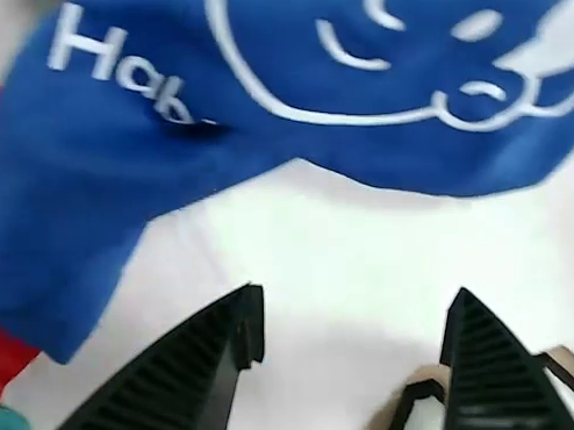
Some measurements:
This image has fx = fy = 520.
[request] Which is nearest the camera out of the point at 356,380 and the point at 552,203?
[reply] the point at 552,203
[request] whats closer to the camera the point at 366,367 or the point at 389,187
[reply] the point at 389,187
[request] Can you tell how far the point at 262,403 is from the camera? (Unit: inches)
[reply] 10.2 in
